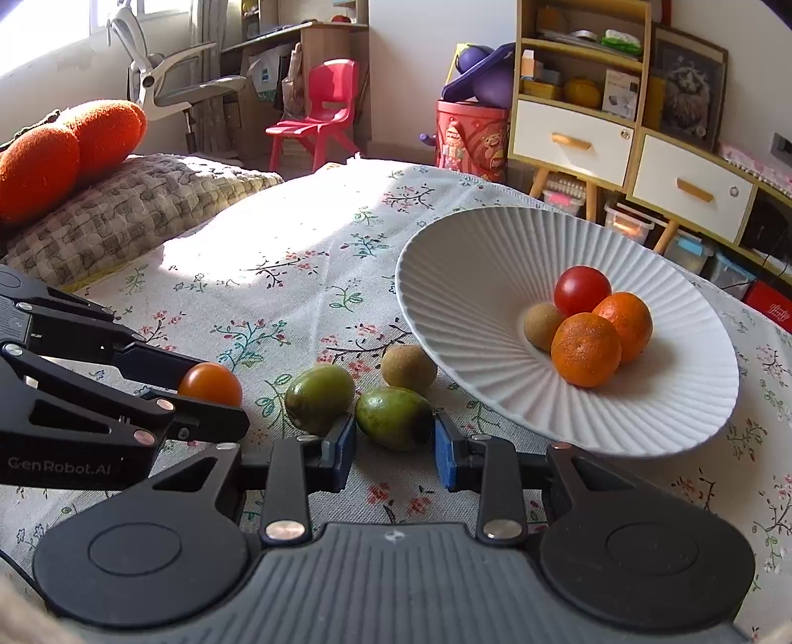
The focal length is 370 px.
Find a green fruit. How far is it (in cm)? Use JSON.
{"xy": [394, 416], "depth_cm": 13.2}
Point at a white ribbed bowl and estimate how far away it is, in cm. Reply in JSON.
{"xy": [471, 273], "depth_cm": 22.2}
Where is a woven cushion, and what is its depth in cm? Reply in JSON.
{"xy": [155, 197], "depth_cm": 31.7}
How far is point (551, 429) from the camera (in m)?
0.119
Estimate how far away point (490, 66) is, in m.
0.891
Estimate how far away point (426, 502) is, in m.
0.141
